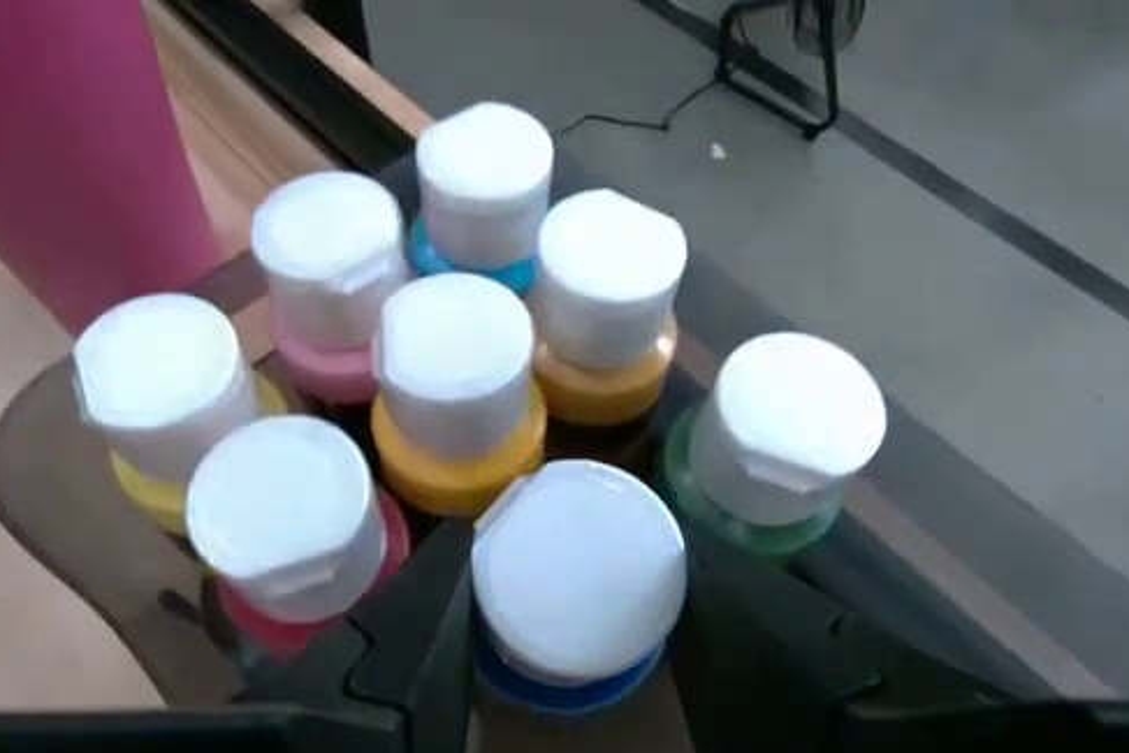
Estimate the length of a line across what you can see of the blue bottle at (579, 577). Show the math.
Actual size ≈ 3.5 cm
Edge pixels: (579, 459), (579, 712)
Size in the image = 712 - 459 = 253 px
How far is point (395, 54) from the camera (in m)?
1.70
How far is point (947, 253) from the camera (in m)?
1.43
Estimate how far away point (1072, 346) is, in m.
1.33
